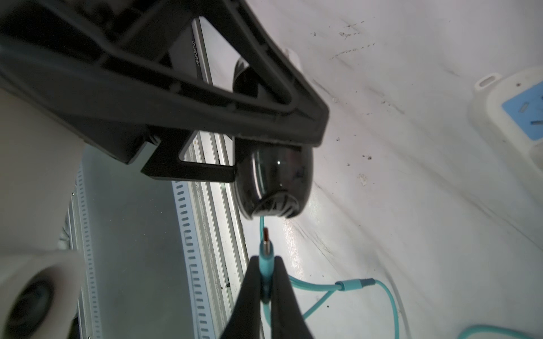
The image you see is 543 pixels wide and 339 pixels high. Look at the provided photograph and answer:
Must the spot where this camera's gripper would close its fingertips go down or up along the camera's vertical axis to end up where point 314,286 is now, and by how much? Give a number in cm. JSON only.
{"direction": "down", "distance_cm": 9.3}

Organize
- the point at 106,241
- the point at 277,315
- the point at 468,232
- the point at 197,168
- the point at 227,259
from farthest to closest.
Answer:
1. the point at 106,241
2. the point at 227,259
3. the point at 468,232
4. the point at 197,168
5. the point at 277,315

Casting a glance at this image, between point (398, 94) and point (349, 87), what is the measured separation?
0.164ft

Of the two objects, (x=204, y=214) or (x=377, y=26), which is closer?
(x=377, y=26)

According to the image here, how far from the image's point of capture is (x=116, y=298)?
0.441 meters

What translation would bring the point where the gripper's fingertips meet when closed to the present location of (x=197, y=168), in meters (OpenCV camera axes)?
(-0.041, -0.047, 0.019)

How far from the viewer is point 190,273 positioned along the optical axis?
337mm

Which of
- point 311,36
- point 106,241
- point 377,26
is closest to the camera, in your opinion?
point 377,26

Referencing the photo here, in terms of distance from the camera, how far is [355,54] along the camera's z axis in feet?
0.735

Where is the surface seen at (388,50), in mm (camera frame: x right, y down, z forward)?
(136, -115, 209)

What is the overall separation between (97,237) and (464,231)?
0.694 meters

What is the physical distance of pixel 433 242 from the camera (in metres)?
0.192

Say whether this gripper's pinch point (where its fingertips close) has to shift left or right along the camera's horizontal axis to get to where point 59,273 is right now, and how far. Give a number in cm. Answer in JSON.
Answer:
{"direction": "left", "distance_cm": 7.6}

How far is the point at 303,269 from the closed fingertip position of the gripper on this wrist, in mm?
182

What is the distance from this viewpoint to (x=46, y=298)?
0.218 feet

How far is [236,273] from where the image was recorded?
0.296 m

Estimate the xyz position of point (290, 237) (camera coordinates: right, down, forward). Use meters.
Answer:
(0.034, 0.095, 0.258)

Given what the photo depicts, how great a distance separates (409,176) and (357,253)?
99 millimetres

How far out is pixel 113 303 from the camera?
17.57 inches

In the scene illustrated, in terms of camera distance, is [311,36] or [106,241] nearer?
[311,36]

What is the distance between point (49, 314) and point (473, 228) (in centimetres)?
29.6

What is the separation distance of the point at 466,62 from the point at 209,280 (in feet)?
1.373

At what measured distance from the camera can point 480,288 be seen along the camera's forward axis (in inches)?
6.99

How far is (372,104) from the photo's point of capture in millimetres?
216

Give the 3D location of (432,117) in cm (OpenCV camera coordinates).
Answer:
(17.0, -4.2, 19.2)

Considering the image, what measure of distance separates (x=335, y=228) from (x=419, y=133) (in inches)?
5.20
